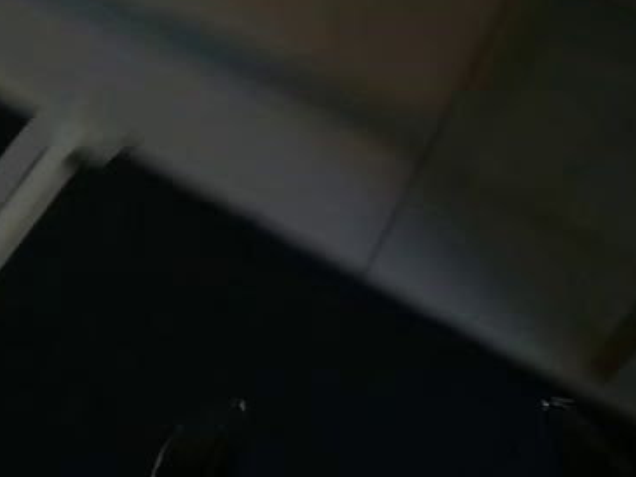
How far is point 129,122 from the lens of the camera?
0.895 m

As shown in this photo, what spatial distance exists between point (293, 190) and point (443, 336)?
0.851ft

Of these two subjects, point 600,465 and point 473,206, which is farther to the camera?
point 473,206

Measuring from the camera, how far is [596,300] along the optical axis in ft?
2.940

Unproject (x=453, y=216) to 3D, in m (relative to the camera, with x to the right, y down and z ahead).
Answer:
(0.177, -0.028, 0.916)

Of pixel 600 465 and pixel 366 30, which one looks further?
pixel 366 30

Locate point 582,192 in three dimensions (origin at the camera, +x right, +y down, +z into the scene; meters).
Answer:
(0.363, -0.063, 0.960)

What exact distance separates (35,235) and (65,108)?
0.573 feet

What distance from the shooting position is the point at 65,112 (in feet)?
2.911

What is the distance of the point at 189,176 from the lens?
2.879ft

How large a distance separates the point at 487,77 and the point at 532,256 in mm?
277

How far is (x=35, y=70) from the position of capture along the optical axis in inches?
35.67

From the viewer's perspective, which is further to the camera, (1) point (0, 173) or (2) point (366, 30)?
(2) point (366, 30)

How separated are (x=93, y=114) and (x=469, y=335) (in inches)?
21.16

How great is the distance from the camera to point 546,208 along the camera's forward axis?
94.1 cm

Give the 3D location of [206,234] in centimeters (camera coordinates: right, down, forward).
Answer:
(-13.2, -0.4, 84.9)

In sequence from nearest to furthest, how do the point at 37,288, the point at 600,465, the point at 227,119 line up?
the point at 600,465 → the point at 37,288 → the point at 227,119

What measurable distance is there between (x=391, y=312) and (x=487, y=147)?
283 mm

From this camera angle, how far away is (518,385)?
0.833 m

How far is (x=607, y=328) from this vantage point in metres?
0.881

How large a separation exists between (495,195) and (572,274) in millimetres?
143

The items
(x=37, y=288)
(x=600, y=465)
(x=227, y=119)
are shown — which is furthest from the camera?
(x=227, y=119)

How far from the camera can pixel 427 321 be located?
851 mm
